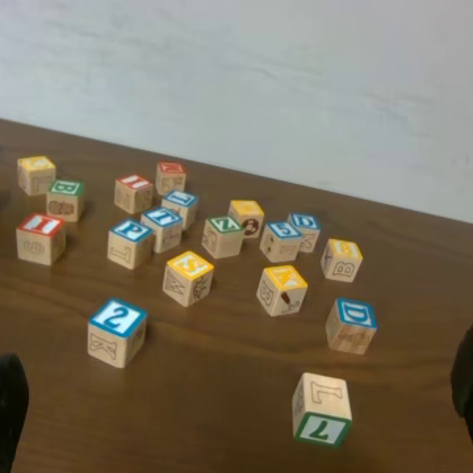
> If you push the green-lettered cube seen at 322,418 sideways from its right side, as seen from the camera, does it move away from the gripper or toward the gripper? Return JSON.
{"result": "toward the gripper"}
> In the camera image, which way does the gripper travel when it goes straight from the yellow-faced cube seen at 188,276 over to the green-lettered cube seen at 322,418: right or left? Return JSON.
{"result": "right"}
> If this image were a map with north pointing down, which of the green-lettered cube seen at 322,418 or the yellow-faced cube seen at 188,276 would lie further north? Return JSON.
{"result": "the green-lettered cube"}
